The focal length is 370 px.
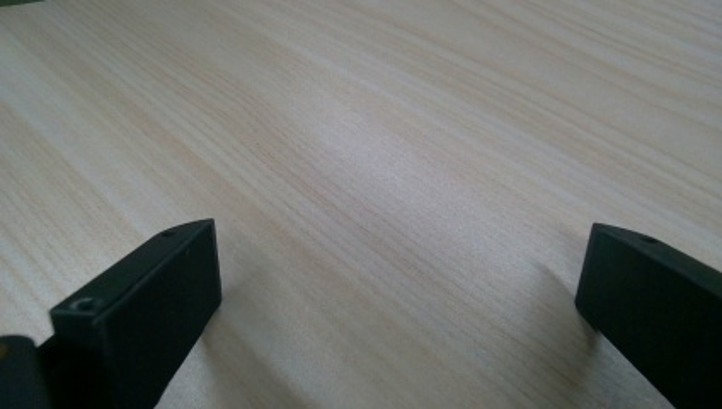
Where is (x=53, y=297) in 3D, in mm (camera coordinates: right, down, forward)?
(-84, 25, 101)

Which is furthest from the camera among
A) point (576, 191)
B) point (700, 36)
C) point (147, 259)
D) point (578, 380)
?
point (700, 36)

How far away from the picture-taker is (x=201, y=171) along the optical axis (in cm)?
11.8

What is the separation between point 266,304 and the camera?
0.329 ft

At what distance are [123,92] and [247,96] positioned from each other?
0.045 metres

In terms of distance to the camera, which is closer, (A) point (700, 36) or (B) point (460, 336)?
(B) point (460, 336)

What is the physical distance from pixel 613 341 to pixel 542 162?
0.198 feet

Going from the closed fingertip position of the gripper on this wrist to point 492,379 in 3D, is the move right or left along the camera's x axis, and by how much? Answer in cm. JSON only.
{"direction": "right", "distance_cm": 2.5}

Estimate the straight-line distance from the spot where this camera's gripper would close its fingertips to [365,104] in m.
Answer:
0.047

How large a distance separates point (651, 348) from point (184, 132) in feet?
0.450

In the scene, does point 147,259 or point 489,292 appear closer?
point 147,259

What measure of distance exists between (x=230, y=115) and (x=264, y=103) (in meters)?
0.012

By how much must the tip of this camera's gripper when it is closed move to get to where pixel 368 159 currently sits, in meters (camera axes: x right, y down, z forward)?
(-0.006, -0.023, 0.008)

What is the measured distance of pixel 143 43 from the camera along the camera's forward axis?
0.143 metres

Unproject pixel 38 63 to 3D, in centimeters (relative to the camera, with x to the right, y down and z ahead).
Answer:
(-12.1, -5.3, 13.8)

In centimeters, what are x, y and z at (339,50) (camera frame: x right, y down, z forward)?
(-0.8, -5.9, 14.1)

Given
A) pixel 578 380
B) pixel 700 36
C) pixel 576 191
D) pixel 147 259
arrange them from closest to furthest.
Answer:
pixel 147 259, pixel 578 380, pixel 576 191, pixel 700 36

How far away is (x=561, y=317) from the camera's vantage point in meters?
0.099

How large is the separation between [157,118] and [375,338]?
0.103 meters

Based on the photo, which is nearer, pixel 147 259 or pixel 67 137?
pixel 147 259

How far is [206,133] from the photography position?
0.124 metres

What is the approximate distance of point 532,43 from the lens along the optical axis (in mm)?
143

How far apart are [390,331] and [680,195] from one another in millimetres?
101

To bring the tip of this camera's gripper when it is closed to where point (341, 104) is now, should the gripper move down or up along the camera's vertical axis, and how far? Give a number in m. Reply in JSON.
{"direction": "up", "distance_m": 0.044}

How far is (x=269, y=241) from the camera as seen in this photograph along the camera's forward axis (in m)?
0.108

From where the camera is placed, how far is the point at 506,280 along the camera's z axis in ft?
0.339

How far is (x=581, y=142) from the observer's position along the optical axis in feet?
0.405
